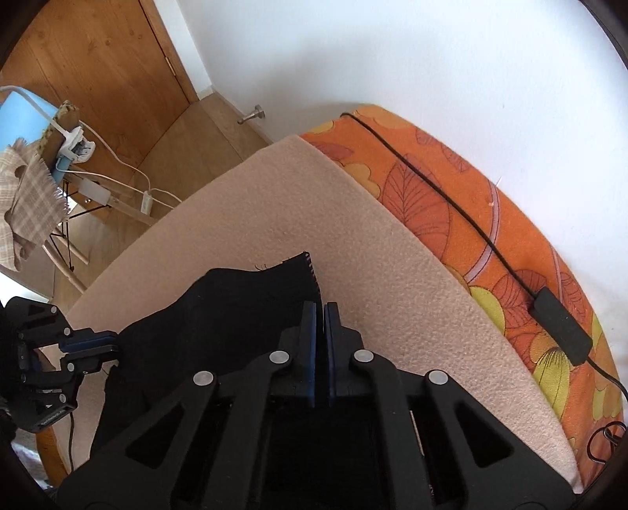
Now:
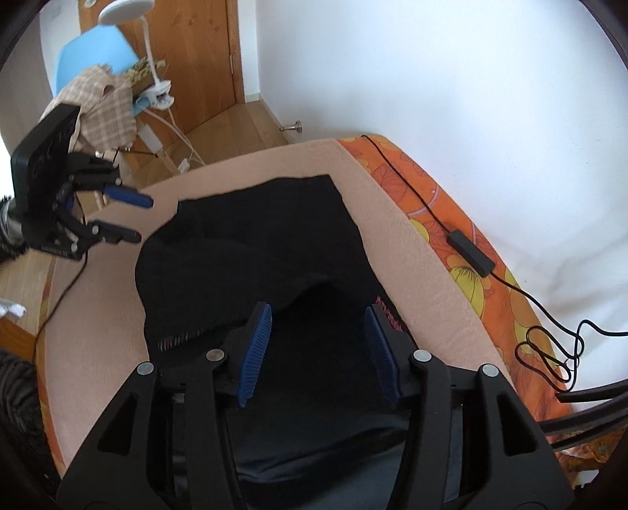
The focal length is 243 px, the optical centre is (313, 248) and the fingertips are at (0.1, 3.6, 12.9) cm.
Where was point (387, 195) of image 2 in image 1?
[422, 243]
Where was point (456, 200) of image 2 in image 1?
[524, 210]
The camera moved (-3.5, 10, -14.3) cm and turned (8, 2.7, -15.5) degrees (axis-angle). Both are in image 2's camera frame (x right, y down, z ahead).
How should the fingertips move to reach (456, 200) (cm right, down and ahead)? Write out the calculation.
Same point in image 1: (524, 210)
Lens distortion: too large to triangulate
Estimated depth ≈ 28.2 cm
Right of the camera ≈ 19.3 cm
Down from the camera ≈ -6.5 cm
Offset = (right, down, depth) − fingertips = (19.3, -6.5, 28.2) − (0.1, 3.6, 12.9) = (19.2, -10.1, 15.3) cm
Between the fingers? no
